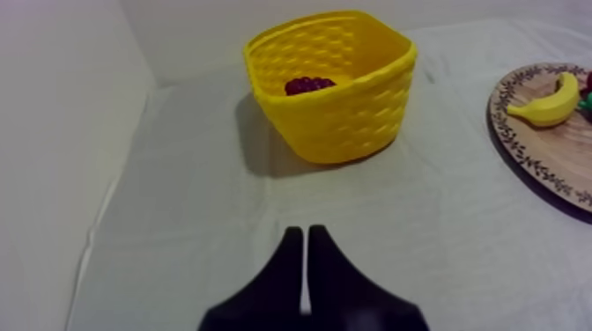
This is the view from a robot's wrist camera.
> What depth does the camera see the yellow basket @ column 352, row 119 at? Reply in plain English.
I'd estimate 35.0 centimeters.
> Could you check if point column 166, row 193 is closer to the camera than 20 centimeters?
No.
> How far does the camera sit from point column 140, row 59? Reply in plain English.
It's roughly 65.1 centimeters from the lens.
> distance point column 170, row 78 and the yellow basket @ column 352, row 119
Reply in plain English.
~50.9 centimeters
> is point column 458, row 47 further away than 69 centimeters from cam
No.
> I'm trying to figure out if point column 417, row 150 or point column 170, row 78 is closer to the camera. Which? Reply in plain English.
Point column 417, row 150 is closest.
> Who's farther from the camera here, point column 92, row 264 or point column 548, row 218? Reply in plain English.
Point column 92, row 264 is more distant.
